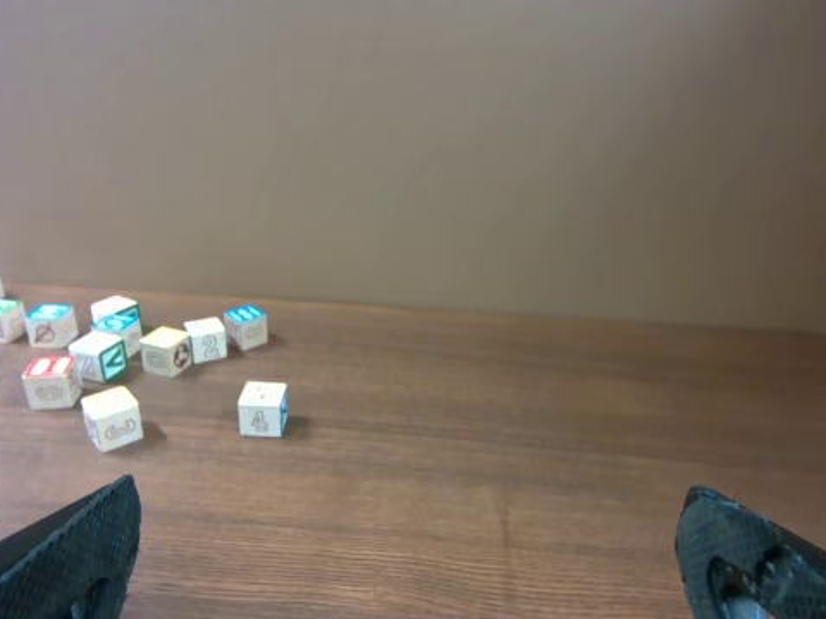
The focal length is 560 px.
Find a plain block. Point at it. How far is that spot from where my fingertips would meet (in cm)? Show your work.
Where the fingertips would meet: at (408, 512), depth ≈ 9.5 cm
Plain block: at (264, 398), depth ≈ 40.5 cm
Forward = object depth − fingertip depth = 40.5 − 9.5 = 31.0 cm
Right of the fingertips ≈ -10.5 cm
Down from the fingertips ≈ 3.1 cm
Straight-line distance = √(forward² + right² + down²) = √(31.0² + (-10.5)² + 3.1²) = 32.9 cm
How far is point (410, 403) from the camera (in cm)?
46.5
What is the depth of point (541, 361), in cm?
54.2
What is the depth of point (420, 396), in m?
0.474
